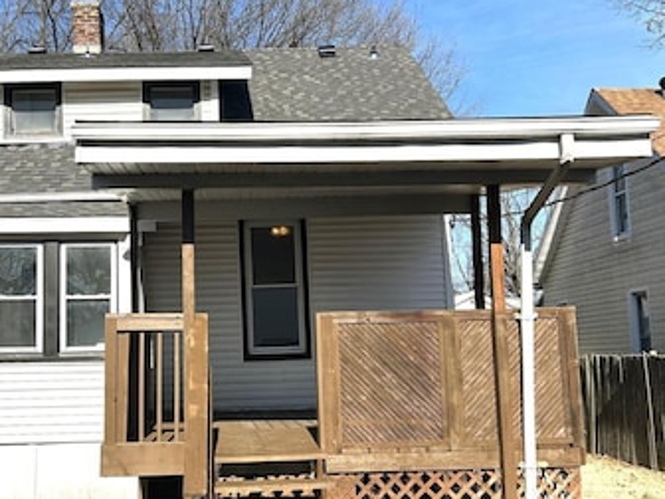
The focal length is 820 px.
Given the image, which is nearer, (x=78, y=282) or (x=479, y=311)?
(x=479, y=311)

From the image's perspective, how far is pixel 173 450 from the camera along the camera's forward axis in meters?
5.81

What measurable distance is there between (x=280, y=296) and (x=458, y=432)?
4.07 m

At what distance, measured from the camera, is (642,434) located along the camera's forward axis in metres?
12.4

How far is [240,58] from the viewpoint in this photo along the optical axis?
1083 cm

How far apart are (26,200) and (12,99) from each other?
2.27 meters

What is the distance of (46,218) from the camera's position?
864 cm

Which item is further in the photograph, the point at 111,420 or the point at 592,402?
the point at 592,402

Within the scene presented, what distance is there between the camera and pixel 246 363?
32.3 ft

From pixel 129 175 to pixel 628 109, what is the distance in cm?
1224

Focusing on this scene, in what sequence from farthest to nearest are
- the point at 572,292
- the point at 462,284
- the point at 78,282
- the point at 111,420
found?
the point at 462,284 → the point at 572,292 → the point at 78,282 → the point at 111,420

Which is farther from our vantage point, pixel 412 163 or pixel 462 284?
pixel 462 284

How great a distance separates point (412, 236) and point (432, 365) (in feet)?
13.6

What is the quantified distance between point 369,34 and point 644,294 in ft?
44.1

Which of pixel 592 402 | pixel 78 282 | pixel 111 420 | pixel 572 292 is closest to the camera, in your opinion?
pixel 111 420

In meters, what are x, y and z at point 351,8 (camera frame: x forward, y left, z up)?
(26.00, -0.55, 7.55)

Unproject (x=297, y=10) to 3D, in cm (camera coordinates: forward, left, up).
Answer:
(2560, 111, 742)

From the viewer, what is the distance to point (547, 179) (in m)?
6.57

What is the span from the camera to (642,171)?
1558 cm

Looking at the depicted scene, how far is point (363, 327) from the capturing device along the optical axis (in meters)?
6.43

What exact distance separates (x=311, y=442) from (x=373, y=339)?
1.01m

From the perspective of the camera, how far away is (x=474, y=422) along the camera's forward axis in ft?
21.4

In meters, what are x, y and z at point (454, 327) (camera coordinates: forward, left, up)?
(6.55, -0.94, -0.61)
